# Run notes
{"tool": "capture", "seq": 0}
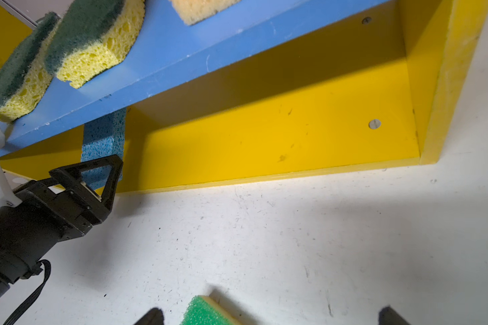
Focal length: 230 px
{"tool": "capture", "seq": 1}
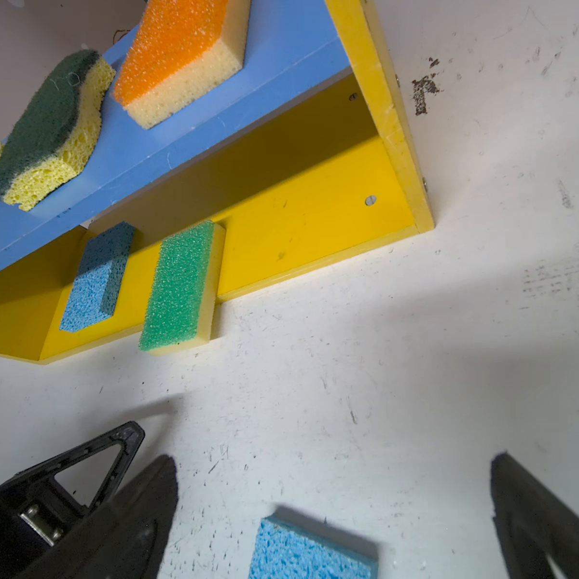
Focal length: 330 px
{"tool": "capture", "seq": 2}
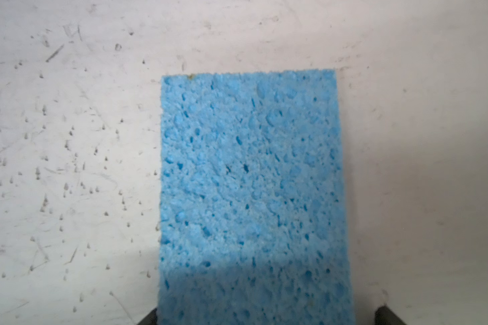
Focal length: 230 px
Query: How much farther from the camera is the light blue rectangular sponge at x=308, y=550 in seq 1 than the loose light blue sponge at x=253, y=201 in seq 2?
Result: 9.8 cm
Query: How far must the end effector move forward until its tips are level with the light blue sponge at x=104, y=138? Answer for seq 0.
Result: 25.2 cm
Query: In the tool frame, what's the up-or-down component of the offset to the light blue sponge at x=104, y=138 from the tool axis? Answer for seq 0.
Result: 0.4 cm up
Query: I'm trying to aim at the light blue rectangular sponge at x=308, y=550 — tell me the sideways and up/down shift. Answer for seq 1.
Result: 1.3 cm left / 12.3 cm down
